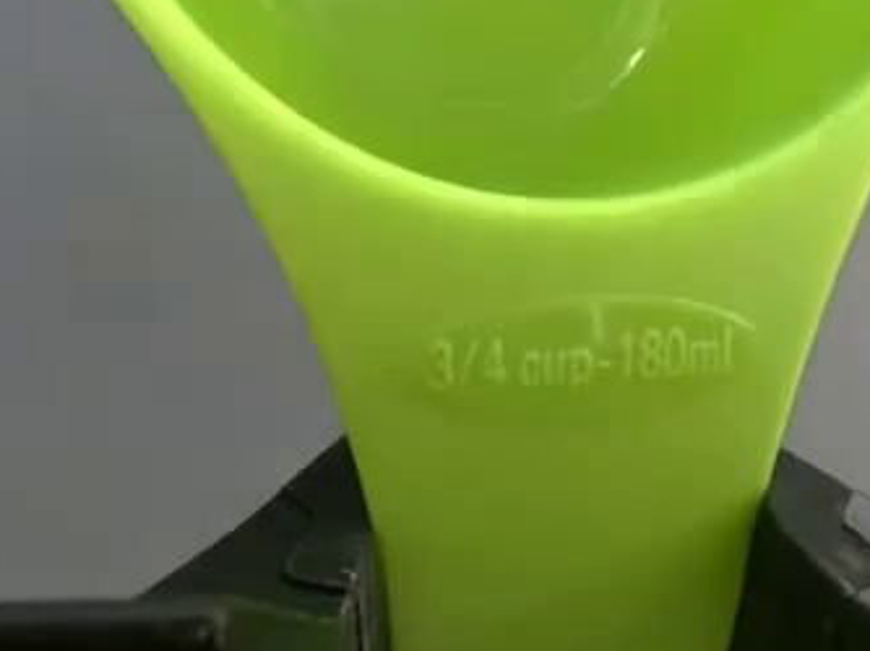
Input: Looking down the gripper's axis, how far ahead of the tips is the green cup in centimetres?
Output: ~2.6 centimetres.
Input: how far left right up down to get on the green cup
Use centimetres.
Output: Left by 0.1 centimetres and up by 4.7 centimetres.
